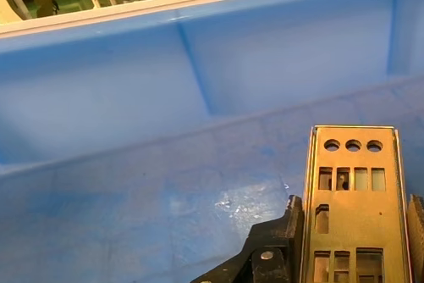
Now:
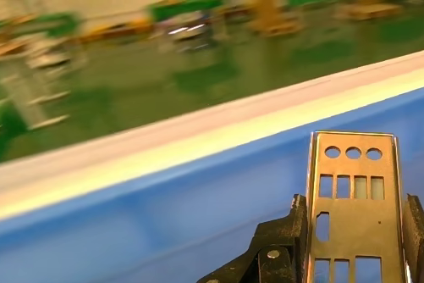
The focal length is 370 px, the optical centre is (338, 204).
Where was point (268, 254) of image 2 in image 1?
on the gripper
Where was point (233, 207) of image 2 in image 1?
[307, 66]
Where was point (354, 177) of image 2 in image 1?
moved
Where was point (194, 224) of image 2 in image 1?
[259, 81]
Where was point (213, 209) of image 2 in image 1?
[284, 65]
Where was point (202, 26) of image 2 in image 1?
out of view
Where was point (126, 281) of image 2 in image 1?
[175, 141]
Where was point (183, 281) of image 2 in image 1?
[240, 148]
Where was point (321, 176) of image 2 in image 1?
moved
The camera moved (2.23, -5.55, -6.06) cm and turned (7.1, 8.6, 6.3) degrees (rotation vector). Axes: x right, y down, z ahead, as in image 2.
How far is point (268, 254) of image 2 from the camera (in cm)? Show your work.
Match in image 1: it moves with the camera, so can't triangulate
Depth ≈ 11.7 cm
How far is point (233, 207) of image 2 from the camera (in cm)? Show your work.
Match in image 1: (307, 66)
Lens distortion: small
Without the rotation = (307, 66) rotated by (-7.1, -8.6, -6.3) degrees = (240, 120)
Parallax in y = 120 - 207 = -87 px
Pixels from centre = 120 - 204 = -84 px
Depth = (focal length · move down - pixels from centre · move ahead) / parallax = (370 · (-5.55) - (-84) · (-6.06)) / (-87) = (-2053.5 - 509.04) / (-87) = -2562.54 / (-87) = 29.5 cm
